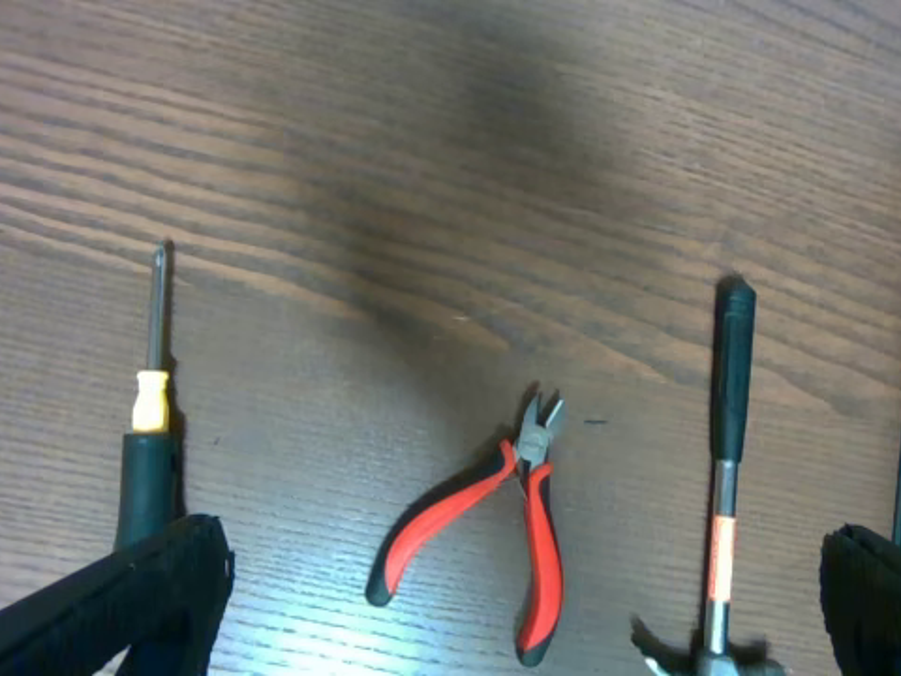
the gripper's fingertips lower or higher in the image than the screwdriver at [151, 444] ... lower
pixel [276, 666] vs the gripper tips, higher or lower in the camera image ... lower
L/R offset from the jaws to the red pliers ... left by 0.3 cm
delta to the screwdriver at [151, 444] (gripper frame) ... left by 14.0 cm, down by 6.2 cm and forward by 11.4 cm
